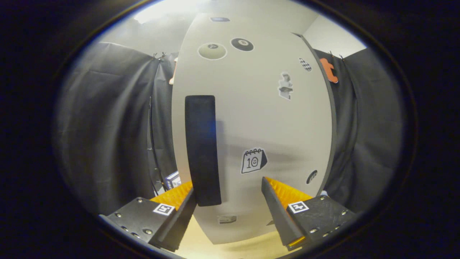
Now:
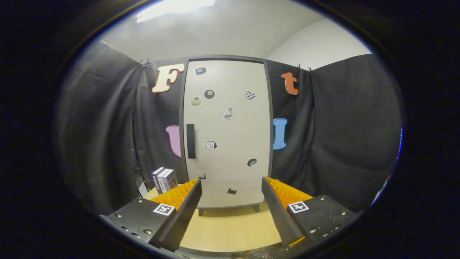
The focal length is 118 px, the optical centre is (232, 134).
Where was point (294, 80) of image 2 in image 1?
[331, 66]
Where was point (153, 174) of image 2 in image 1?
[167, 177]
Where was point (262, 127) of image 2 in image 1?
[324, 117]
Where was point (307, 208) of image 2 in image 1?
on the gripper
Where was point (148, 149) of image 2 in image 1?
[168, 148]
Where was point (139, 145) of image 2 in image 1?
[158, 144]
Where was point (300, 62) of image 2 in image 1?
[329, 49]
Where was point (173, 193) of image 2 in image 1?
on the gripper
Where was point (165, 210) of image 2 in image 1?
on the gripper
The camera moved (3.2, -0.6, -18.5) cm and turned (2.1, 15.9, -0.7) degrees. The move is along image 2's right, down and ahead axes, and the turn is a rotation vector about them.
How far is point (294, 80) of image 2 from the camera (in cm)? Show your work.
Match in image 1: (331, 66)
Lens distortion: too large to triangulate
Estimated depth: about 95.3 cm
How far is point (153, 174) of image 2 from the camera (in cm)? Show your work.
Match in image 1: (167, 177)
Lens distortion: too large to triangulate
Estimated depth: about 56.6 cm
